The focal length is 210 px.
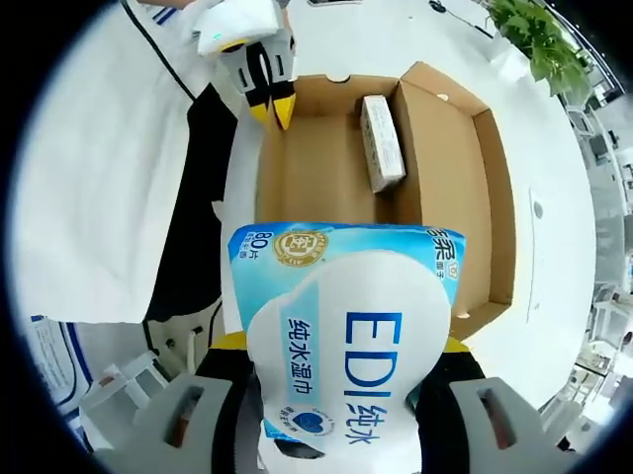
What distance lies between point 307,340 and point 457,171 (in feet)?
0.810

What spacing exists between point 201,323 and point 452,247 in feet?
4.389

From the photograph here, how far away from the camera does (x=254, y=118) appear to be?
0.283m

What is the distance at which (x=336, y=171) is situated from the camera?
27.5cm

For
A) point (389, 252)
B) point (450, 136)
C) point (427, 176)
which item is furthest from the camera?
point (450, 136)

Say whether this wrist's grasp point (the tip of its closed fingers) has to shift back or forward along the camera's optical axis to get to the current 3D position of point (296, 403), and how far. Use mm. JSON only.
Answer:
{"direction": "back", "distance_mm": 63}

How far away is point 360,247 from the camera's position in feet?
0.231

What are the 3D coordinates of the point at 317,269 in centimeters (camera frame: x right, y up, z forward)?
(-0.4, -0.9, 6.5)

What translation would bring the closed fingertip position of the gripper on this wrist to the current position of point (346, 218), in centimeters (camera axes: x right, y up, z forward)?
(0.8, 8.6, 14.4)

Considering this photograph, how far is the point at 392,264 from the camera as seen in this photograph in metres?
0.061

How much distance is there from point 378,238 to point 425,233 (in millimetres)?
19

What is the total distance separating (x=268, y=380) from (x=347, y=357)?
1.32 inches

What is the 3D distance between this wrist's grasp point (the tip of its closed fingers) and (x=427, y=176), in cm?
16.2

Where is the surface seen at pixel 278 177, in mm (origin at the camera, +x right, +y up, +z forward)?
(-67, 81, 248)

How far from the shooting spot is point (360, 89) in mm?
211

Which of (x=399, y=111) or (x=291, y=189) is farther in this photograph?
(x=291, y=189)

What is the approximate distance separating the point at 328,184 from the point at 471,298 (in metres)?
0.241

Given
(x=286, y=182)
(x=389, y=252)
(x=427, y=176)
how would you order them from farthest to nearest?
(x=286, y=182) → (x=427, y=176) → (x=389, y=252)

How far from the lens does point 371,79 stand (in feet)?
0.631

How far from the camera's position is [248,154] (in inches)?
11.08

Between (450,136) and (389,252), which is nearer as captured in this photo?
(389,252)

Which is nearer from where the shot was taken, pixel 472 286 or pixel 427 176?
pixel 427 176

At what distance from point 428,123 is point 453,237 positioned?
0.197 meters

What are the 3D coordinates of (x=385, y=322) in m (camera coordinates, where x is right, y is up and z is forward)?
(0.017, -0.025, 0.061)

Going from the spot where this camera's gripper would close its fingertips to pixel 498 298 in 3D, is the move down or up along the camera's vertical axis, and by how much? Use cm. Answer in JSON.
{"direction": "down", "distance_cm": 2.6}

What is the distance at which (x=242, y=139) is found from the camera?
0.283 meters

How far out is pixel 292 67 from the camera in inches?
6.41
